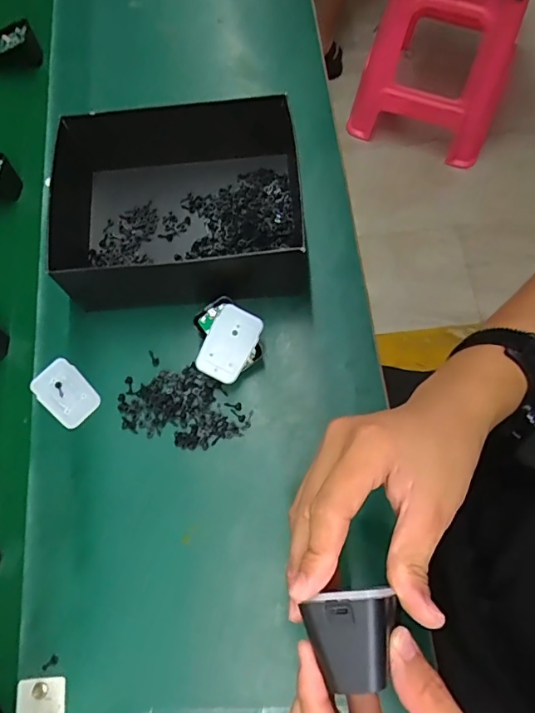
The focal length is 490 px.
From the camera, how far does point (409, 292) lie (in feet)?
4.209

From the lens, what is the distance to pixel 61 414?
47.7cm

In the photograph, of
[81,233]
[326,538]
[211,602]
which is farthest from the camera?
[81,233]

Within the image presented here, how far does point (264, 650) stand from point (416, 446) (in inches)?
10.11

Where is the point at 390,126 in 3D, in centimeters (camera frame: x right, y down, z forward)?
(37.9, -70.6, 151.6)

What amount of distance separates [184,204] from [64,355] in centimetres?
21.1

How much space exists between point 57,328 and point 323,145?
0.363 m

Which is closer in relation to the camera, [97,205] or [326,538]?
[326,538]

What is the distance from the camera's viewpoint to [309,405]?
0.479 meters

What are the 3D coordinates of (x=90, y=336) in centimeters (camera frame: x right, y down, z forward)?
(-18.2, -2.0, 50.5)

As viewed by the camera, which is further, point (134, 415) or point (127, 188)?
point (127, 188)

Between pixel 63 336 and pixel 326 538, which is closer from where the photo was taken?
pixel 326 538

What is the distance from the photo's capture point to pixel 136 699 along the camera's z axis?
40.0cm

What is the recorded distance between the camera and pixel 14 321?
0.544 m

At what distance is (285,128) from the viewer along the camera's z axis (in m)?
0.527

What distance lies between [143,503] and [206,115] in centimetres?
39.4

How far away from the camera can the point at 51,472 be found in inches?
18.10

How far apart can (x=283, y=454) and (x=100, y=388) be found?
0.191 metres

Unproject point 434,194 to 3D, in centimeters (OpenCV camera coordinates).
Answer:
(49.8, -48.1, 146.8)

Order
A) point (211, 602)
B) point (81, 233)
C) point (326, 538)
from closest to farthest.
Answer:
point (326, 538)
point (211, 602)
point (81, 233)

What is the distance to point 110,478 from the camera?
0.454 meters

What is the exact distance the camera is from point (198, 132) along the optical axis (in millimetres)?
539

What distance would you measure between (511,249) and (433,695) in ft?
5.411
